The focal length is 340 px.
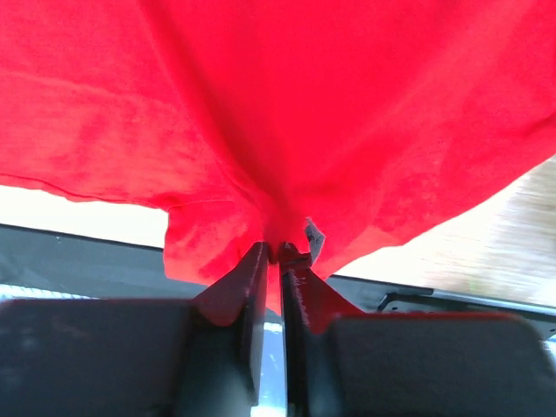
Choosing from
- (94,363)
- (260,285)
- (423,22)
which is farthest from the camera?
(423,22)

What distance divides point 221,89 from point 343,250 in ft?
0.535

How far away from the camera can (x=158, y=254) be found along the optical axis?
328 millimetres

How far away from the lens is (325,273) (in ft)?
1.035

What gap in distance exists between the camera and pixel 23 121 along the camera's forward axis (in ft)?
0.745

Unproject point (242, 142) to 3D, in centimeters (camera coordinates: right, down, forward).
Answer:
(-2.2, -4.0, 20.6)

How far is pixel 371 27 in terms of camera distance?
6.56 inches

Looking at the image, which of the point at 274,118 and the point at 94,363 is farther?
the point at 274,118

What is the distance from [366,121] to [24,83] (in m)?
0.209

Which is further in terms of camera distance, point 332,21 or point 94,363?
point 332,21

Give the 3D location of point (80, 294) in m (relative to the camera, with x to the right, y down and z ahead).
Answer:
(-0.226, 0.099, 0.390)

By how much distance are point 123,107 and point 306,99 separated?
0.378ft

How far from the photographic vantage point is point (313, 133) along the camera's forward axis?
0.208 meters

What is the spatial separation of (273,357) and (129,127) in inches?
14.60

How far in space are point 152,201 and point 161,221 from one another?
3.1 cm

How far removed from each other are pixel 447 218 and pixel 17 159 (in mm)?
325

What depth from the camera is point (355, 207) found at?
0.795 feet

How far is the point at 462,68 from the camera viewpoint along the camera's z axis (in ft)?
0.600

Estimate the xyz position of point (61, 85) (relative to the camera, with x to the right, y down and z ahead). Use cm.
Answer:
(-13.2, -7.5, 20.7)

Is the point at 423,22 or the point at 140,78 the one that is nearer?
the point at 423,22

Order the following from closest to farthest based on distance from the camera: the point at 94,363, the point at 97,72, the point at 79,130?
1. the point at 94,363
2. the point at 97,72
3. the point at 79,130

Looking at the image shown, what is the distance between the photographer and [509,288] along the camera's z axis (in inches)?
13.30

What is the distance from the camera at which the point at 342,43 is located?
0.173 m
